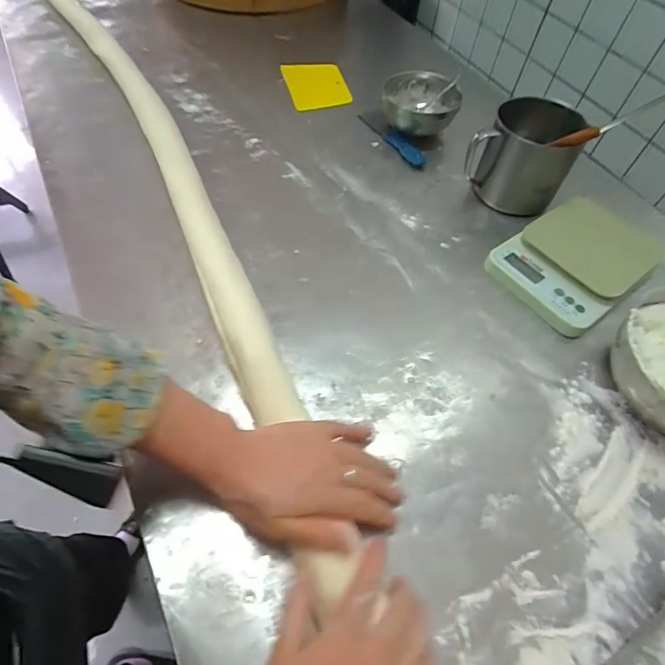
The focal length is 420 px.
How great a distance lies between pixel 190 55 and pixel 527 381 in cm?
86.1

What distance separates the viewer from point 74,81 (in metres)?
0.770

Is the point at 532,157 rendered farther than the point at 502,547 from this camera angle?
Yes

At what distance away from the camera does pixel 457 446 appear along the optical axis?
423mm

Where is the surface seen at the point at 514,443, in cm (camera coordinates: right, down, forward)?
(18.4, 11.3, 42.8)

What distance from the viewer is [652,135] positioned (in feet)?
3.044

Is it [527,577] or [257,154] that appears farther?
[257,154]

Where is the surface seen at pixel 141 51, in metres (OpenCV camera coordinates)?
(-0.378, -0.556, 0.837)

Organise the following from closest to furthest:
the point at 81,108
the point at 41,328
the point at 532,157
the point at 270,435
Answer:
the point at 41,328
the point at 270,435
the point at 532,157
the point at 81,108

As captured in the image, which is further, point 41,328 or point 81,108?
point 81,108

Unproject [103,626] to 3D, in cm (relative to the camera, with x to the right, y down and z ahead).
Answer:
(-47.3, 60.8, 87.6)

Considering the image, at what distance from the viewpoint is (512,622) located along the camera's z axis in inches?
13.59

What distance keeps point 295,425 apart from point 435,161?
0.509 meters

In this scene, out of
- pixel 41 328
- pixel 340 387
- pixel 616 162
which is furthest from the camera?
pixel 616 162

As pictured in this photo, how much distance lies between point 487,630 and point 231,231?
0.504m

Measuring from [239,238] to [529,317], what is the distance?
0.377 meters

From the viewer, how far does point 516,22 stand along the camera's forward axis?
3.802 ft

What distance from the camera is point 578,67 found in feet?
3.315

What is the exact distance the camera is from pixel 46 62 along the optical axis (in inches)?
31.47

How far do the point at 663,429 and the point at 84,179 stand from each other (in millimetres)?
794

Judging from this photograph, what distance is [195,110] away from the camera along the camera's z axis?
28.96 inches

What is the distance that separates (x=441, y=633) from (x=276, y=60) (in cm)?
100.7

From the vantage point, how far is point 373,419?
1.414 ft
